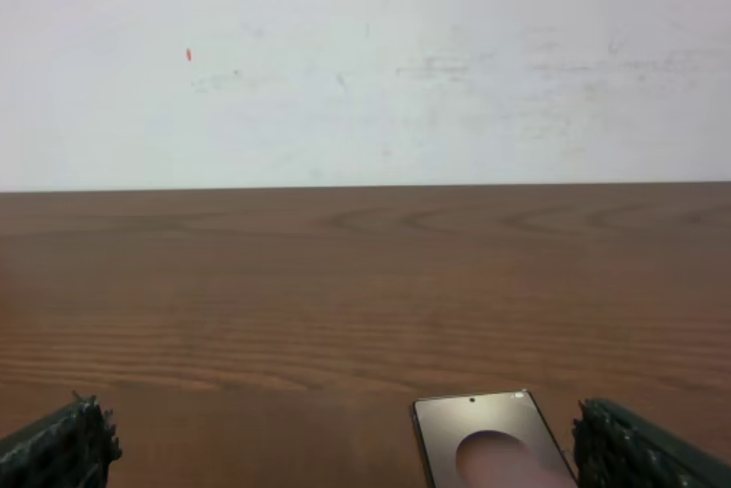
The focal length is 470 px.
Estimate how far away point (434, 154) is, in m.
0.58
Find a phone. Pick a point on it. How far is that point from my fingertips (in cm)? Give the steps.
Where the fingertips would meet: at (329, 427), depth ≈ 9.5 cm
Phone: at (498, 471), depth ≈ 26.5 cm
Forward = object depth - fingertip depth = 26.5 - 9.5 = 17.0 cm
Right of the fingertips ≈ 9.4 cm
Down from the fingertips ≈ 8.5 cm
Straight-line distance = sqrt(forward^2 + right^2 + down^2) = sqrt(17.0^2 + 9.4^2 + 8.5^2) = 21.2 cm
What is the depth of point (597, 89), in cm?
53.5
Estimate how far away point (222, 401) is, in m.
0.32
